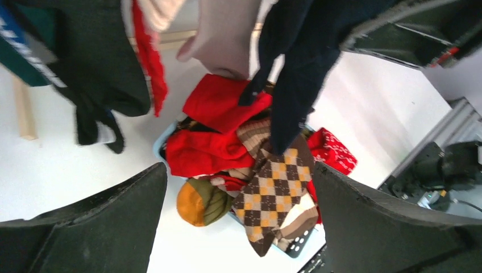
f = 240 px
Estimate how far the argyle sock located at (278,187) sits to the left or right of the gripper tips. 5.4 centimetres right
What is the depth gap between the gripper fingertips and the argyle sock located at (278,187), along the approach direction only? ~8.6 centimetres
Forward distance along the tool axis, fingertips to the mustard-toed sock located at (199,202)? ~7.5 centimetres
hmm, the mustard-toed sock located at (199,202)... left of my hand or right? left
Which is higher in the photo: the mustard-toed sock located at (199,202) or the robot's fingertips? the robot's fingertips
